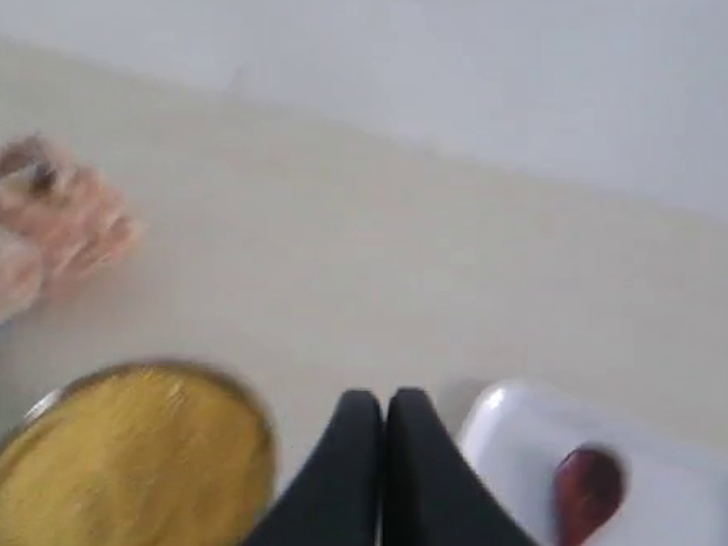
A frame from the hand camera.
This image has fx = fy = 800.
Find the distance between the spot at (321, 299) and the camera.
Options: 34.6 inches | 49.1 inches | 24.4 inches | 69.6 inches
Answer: 24.4 inches
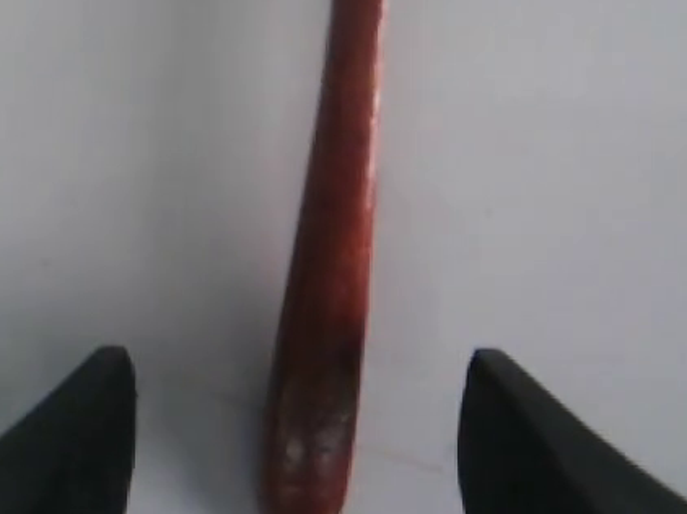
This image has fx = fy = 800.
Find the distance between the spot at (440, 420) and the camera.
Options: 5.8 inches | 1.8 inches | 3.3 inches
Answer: 5.8 inches
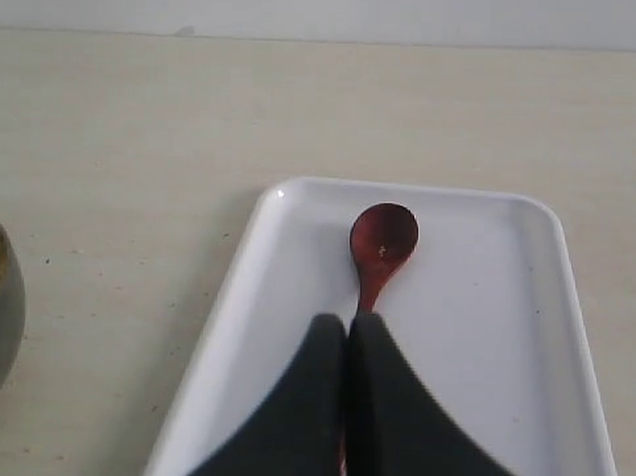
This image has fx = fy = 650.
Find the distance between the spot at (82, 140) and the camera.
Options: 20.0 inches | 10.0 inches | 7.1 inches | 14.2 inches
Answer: 20.0 inches
